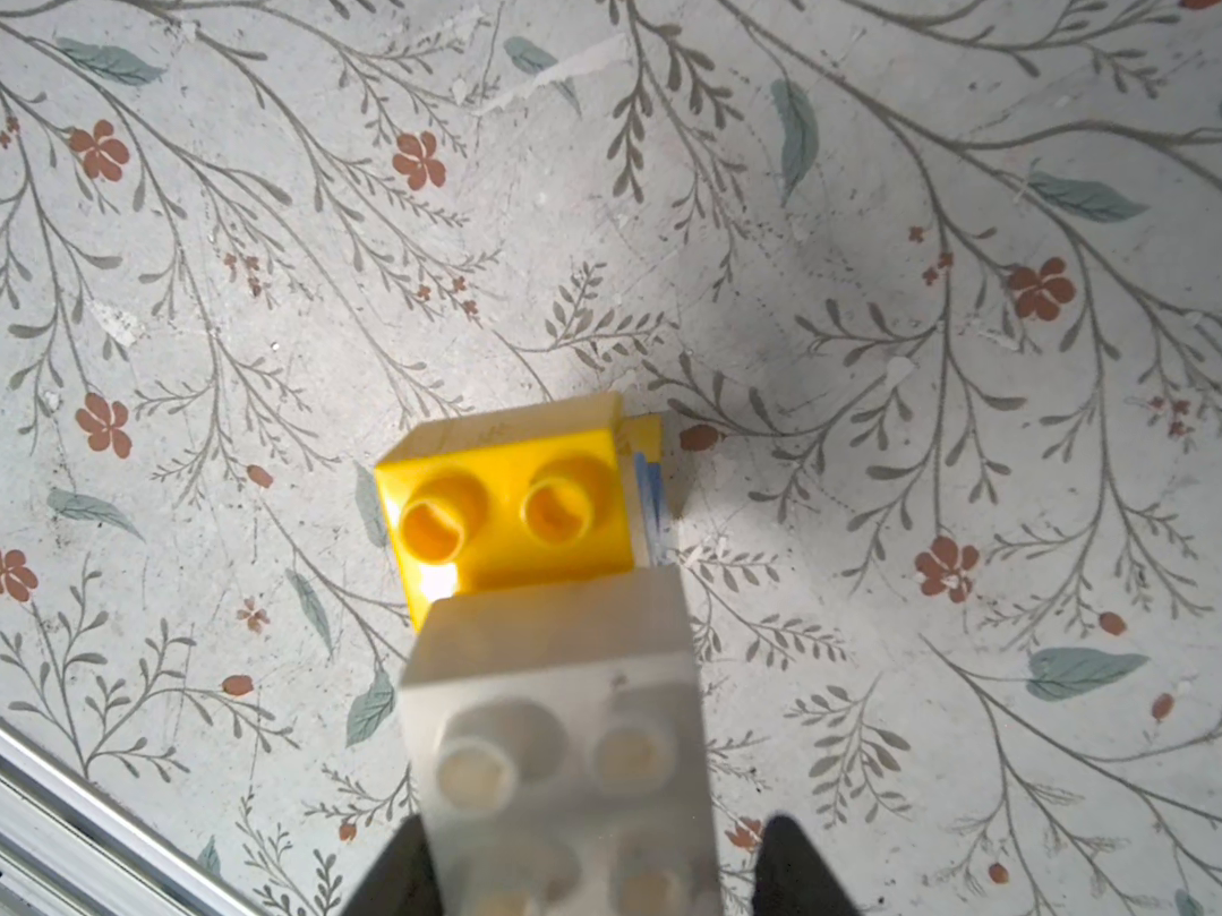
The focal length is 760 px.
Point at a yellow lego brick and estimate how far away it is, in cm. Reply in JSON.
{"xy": [506, 502], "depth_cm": 9.8}
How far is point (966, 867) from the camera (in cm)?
24.6
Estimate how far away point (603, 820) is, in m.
0.08
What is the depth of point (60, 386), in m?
0.23
